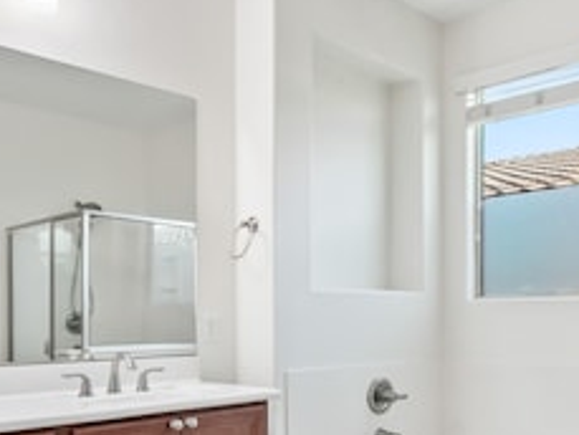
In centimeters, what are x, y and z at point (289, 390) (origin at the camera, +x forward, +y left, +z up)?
(266, -2, -73)

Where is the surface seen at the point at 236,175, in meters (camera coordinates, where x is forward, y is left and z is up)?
(2.96, 0.19, 0.16)

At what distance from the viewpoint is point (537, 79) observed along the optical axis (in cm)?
307

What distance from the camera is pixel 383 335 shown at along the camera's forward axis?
3012 mm

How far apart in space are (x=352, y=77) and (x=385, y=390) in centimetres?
160

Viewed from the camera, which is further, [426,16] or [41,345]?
[426,16]

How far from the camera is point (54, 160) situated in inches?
102

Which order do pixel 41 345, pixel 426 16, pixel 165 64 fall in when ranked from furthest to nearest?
1. pixel 426 16
2. pixel 165 64
3. pixel 41 345

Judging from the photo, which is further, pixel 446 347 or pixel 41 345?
pixel 446 347

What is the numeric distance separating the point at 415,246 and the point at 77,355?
1664mm

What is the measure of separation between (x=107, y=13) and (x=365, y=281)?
158 centimetres

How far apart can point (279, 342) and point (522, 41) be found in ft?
6.08

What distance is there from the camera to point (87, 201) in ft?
8.64

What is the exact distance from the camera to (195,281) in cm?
282

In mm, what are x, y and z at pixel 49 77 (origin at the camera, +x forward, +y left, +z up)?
(2625, 783, 457)

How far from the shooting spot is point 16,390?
93.3 inches

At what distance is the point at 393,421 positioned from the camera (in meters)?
2.97

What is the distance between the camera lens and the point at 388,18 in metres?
3.28

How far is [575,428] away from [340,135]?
183 cm

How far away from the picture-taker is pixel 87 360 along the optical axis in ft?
8.31

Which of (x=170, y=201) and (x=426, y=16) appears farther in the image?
(x=426, y=16)

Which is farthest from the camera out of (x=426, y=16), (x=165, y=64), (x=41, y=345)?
(x=426, y=16)

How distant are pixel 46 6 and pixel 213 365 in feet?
4.63
